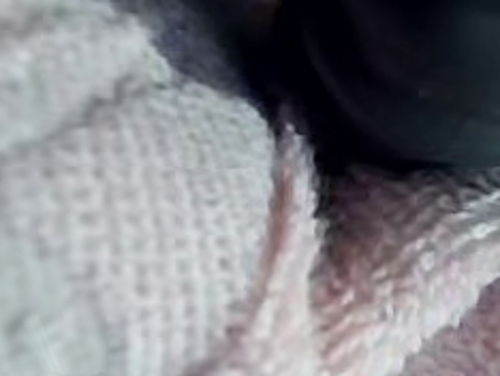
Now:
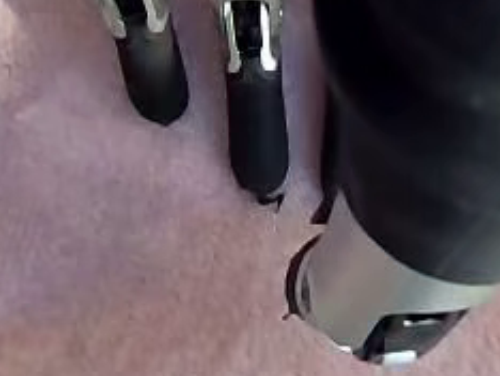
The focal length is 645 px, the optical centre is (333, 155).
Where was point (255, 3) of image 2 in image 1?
moved
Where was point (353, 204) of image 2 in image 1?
on the gripper
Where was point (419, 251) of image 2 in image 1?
on the gripper
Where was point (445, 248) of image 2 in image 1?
on the gripper
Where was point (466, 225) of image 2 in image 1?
on the gripper
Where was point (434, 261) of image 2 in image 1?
on the gripper
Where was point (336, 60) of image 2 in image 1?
on the gripper
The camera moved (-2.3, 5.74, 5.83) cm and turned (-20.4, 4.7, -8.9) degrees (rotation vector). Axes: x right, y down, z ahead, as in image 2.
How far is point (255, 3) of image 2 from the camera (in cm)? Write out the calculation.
In image 1: it moved, so can't triangulate
Estimated depth ≈ 12.6 cm
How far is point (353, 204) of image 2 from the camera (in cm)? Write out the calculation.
In image 1: it moves with the camera, so can't triangulate
Estimated depth ≈ 7.8 cm
